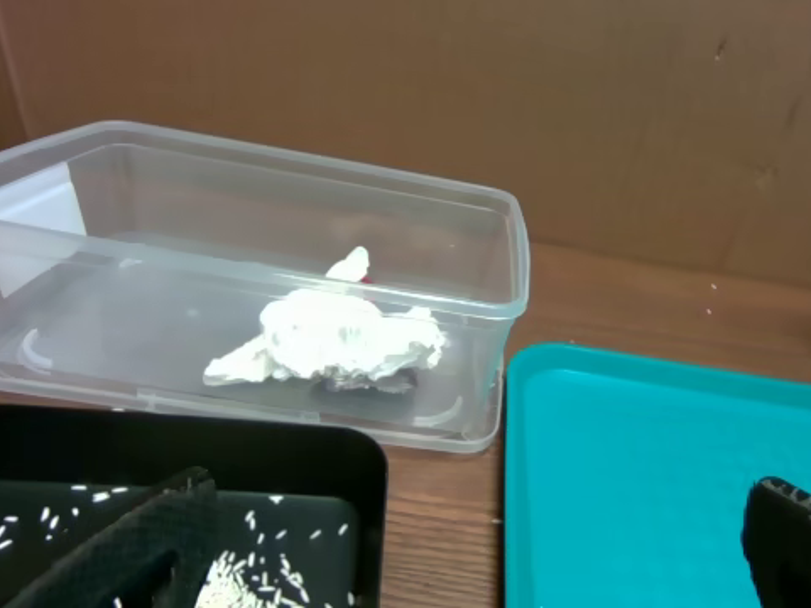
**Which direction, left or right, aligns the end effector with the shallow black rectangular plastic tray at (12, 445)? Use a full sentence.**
The shallow black rectangular plastic tray is positioned to the gripper's left.

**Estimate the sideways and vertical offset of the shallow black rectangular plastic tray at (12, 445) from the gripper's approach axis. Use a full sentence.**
The in-plane displacement from the gripper axis to the shallow black rectangular plastic tray at (12, 445) amounts to 21.4 centimetres to the left and 9.3 centimetres down.

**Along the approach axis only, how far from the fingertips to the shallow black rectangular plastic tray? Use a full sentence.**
In the pointing direction, the distance still to close between the jaws and the shallow black rectangular plastic tray is 12.2 centimetres.

